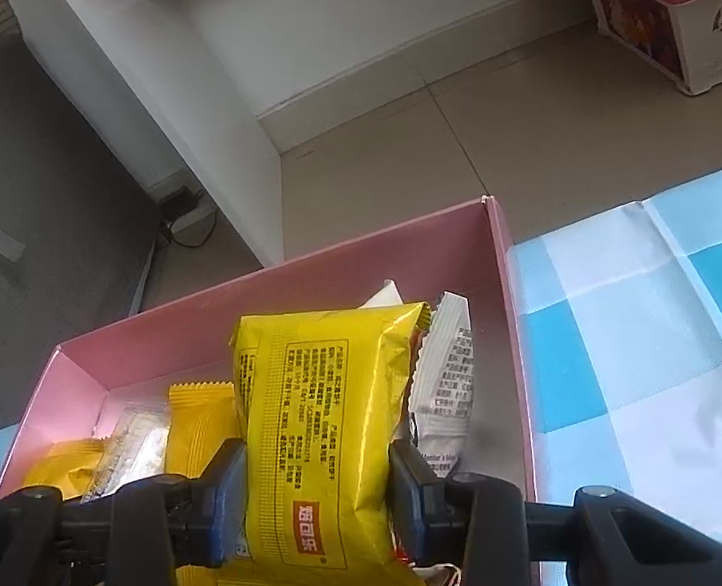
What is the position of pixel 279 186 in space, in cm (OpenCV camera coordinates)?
(-14.9, -19.7, 107.6)

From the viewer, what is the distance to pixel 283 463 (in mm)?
130

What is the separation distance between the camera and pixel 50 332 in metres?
0.716

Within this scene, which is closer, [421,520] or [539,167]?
[421,520]

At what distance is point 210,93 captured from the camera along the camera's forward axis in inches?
36.29

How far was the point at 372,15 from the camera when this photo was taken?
3.425 feet

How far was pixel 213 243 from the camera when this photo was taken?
3.497 feet

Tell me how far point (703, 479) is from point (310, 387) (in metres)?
0.128

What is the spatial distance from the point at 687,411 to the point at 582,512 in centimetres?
12.0

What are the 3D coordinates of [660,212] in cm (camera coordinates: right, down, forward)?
(13.4, -3.7, 24.1)

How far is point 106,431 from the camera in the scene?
1.006 feet

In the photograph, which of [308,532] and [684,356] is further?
[684,356]

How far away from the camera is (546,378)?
0.213 metres

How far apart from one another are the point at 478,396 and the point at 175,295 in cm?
84.4

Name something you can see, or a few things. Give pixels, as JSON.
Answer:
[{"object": "pink box", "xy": [506, 331]}, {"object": "white pack", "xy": [446, 363]}]

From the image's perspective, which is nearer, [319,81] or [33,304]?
[33,304]

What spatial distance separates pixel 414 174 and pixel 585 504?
88.9cm

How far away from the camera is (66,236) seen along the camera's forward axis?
2.688 ft
